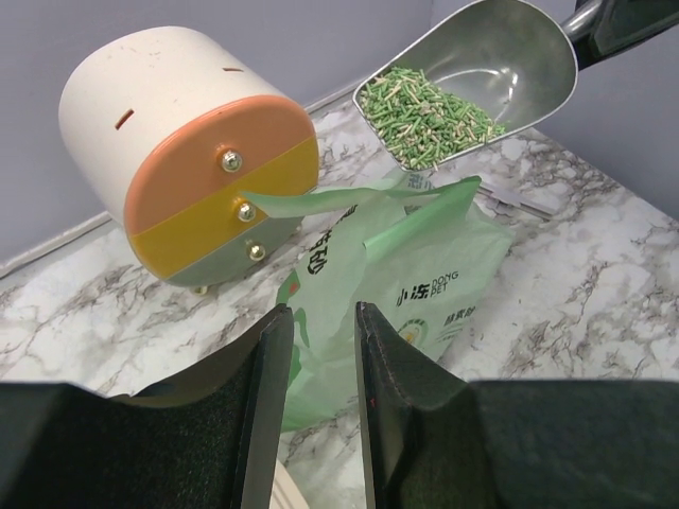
After spinning the image a half circle, would the grey metal scoop at <499, 53> lie right or left of centre?
Left.
Rotate the picture 90 degrees anticlockwise: which edge, top or bottom, is the grey metal scoop at <499, 53> now closer to?
Top.
